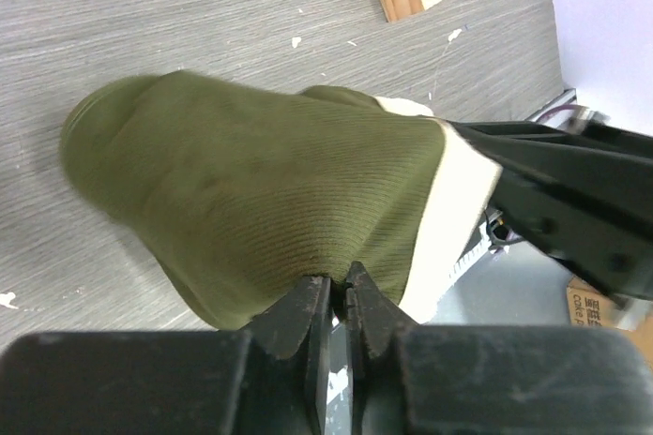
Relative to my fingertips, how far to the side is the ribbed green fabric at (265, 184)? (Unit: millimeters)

It's 25 mm to the left.

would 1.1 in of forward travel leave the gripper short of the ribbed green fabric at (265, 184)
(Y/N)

N

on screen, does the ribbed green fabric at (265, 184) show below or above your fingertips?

In the image, the ribbed green fabric at (265, 184) is above the fingertips.

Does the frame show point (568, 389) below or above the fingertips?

Point (568, 389) appears below the fingertips in the frame.

